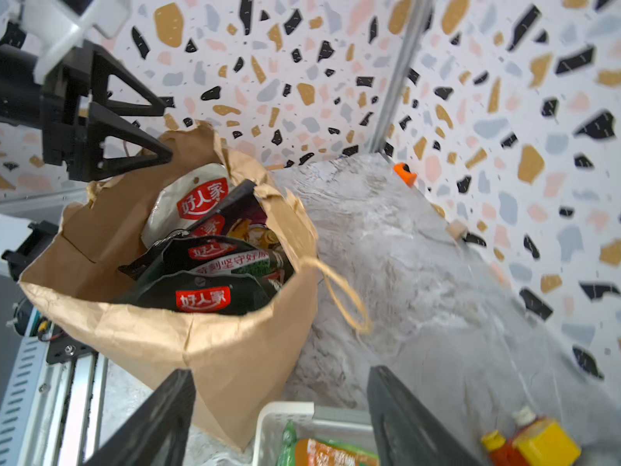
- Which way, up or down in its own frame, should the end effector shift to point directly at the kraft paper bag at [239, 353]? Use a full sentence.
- To aim directly at the kraft paper bag at [239, 353], the end effector must shift, in its own frame, down.
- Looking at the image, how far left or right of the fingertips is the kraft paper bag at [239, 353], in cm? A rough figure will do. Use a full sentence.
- Laterally, the kraft paper bag at [239, 353] lies away from the gripper tips by 3 cm to the left.
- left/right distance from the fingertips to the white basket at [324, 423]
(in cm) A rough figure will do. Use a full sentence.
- The horizontal offset in the image from the tool tip to the white basket at [324, 423] is 5 cm to the right.
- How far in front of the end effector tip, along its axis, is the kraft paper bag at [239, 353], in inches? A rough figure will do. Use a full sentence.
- Along the tool axis, the kraft paper bag at [239, 353] sits beyond the tool tip by 2 in.
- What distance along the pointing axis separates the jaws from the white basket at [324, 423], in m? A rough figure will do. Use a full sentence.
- Measured along the approach axis, the fingertips are short of the white basket at [324, 423] by 0.12 m.
